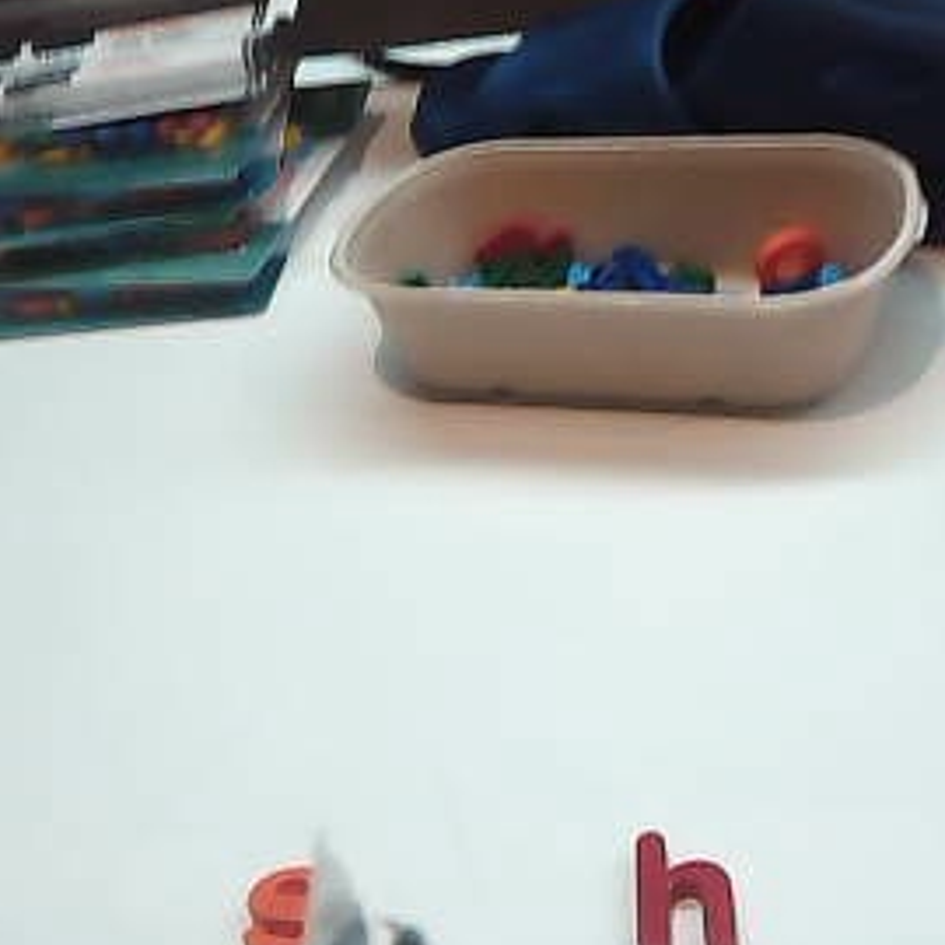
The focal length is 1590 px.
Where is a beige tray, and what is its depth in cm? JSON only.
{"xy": [691, 197], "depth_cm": 56.0}
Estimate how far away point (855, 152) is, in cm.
52.8
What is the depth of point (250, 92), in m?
0.642
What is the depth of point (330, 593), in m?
0.447
